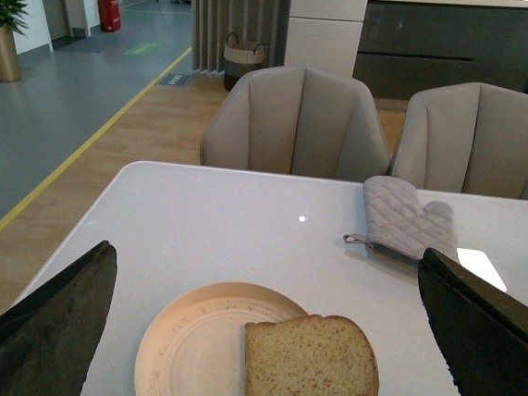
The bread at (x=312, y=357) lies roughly 35.4cm from the fingertips.
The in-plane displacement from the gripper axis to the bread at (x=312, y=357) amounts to 7.9cm to the right and 29.9cm down.
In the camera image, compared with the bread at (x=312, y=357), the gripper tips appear higher.
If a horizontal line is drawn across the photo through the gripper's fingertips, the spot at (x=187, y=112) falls above it.
